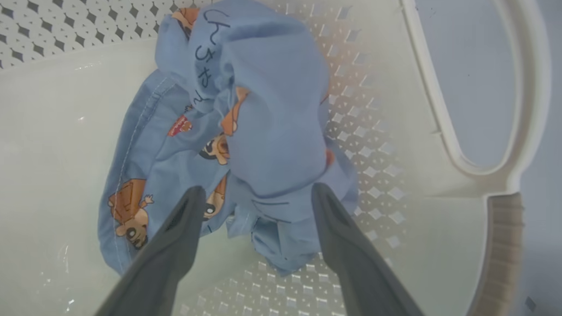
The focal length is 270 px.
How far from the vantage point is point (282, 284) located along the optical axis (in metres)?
0.182

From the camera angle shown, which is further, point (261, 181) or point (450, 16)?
point (450, 16)

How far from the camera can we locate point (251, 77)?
11.4 centimetres

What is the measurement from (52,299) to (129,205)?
80 millimetres

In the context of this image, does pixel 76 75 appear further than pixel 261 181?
Yes

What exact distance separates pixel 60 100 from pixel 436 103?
21.9cm

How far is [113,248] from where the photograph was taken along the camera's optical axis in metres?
0.175

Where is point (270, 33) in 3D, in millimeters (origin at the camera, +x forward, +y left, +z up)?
(125, 5, 59)

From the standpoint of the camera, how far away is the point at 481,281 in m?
0.111

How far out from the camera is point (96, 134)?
0.182 m

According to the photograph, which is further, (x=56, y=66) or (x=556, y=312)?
(x=556, y=312)

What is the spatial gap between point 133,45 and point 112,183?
3.64 inches

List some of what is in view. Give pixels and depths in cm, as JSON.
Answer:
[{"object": "clothes", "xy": [255, 119], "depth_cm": 12.0}]

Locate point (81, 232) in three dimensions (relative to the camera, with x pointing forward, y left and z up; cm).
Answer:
(17.9, 13.7, -5.1)

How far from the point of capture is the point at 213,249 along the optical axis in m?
0.204

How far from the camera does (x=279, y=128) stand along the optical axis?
0.118 m

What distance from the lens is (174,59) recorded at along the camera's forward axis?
0.457ft

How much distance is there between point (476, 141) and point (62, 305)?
1.346 feet
